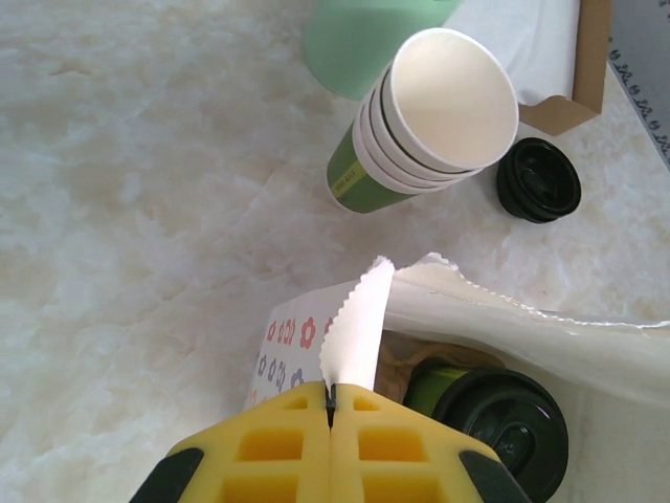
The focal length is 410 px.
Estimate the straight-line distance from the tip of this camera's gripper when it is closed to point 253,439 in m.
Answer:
0.027

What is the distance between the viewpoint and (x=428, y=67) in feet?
0.864

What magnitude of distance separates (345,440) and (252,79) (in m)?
0.365

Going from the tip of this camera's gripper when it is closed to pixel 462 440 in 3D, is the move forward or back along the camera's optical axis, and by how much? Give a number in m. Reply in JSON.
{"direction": "back", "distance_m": 0.027}

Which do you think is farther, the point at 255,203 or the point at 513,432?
the point at 255,203

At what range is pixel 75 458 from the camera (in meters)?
0.281

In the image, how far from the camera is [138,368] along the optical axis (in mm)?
303

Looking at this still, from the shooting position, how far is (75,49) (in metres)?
0.326

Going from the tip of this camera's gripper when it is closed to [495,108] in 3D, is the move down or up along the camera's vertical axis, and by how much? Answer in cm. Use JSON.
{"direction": "up", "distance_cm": 12.7}

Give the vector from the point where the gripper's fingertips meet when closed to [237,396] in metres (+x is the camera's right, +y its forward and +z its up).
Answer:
(-0.072, 0.228, -0.076)

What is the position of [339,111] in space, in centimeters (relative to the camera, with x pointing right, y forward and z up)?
(1.1, 39.5, 13.7)

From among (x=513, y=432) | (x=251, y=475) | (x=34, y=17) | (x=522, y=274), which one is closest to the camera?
(x=251, y=475)

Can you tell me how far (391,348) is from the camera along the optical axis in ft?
1.087

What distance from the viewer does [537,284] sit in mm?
435

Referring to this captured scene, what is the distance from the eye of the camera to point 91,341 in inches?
11.65

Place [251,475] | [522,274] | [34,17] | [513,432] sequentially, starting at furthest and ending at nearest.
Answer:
[522,274] > [34,17] > [513,432] > [251,475]

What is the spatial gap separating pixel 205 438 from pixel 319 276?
294mm

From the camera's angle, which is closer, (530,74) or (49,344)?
(49,344)

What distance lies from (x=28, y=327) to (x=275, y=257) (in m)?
0.184

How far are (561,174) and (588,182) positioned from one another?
0.082 m

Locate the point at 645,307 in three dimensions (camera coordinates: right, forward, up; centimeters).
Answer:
(37.5, 48.1, -6.2)

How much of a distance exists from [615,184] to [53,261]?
596 mm

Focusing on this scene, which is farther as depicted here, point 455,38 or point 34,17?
point 34,17

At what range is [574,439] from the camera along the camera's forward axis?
27.0 centimetres

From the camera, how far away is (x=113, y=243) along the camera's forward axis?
0.312 metres

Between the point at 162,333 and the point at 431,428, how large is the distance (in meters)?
0.282

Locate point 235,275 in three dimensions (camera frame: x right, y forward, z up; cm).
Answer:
(-7.6, 33.7, -1.6)
